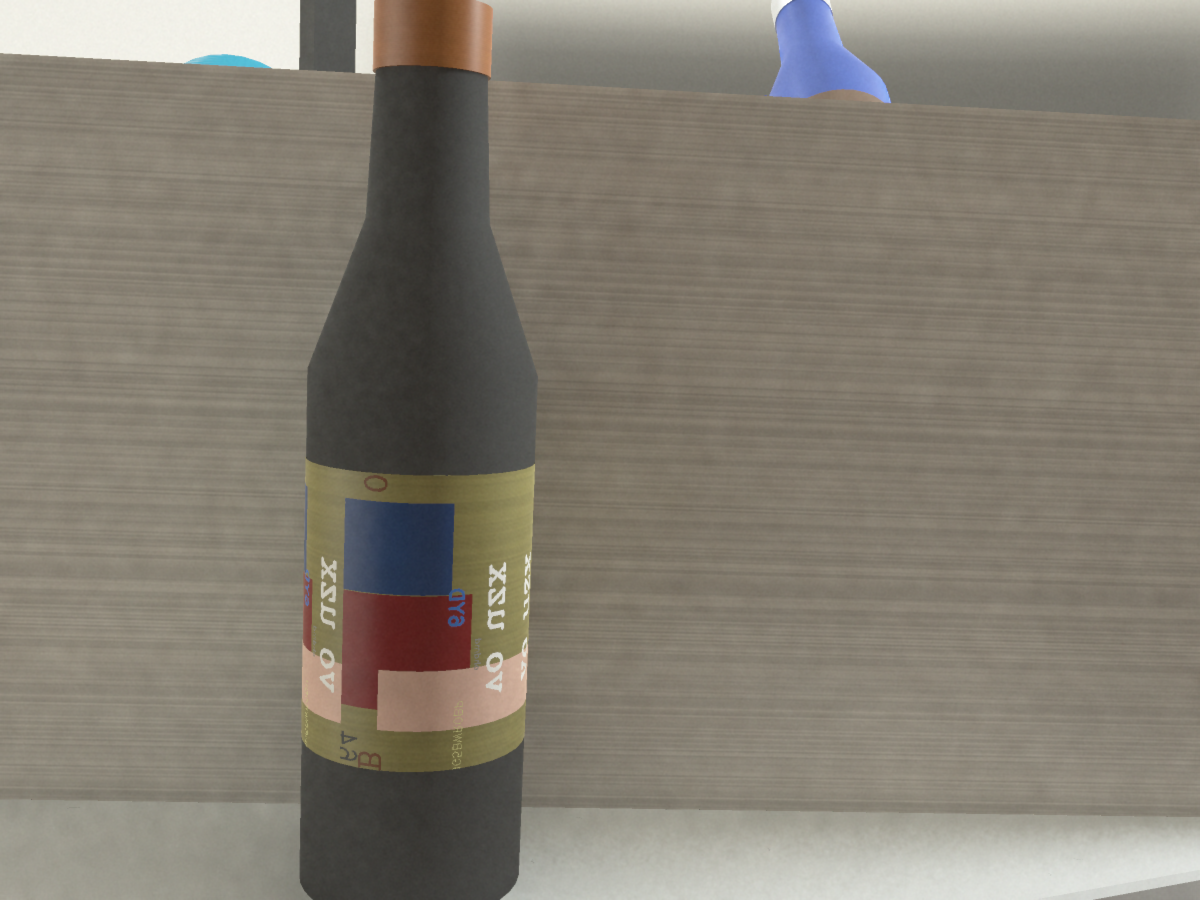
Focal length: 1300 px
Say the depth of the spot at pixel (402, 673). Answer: 32 centimeters.
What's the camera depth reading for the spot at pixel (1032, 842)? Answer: 40 centimeters.
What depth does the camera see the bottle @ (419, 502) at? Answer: 32 centimeters.
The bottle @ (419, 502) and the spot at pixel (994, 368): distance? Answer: 19 centimeters.
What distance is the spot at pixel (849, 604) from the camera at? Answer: 41 centimeters.
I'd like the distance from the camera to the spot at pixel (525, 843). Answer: 38 centimeters.
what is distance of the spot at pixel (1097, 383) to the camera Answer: 40 centimeters.
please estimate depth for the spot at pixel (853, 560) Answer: 40 centimeters.
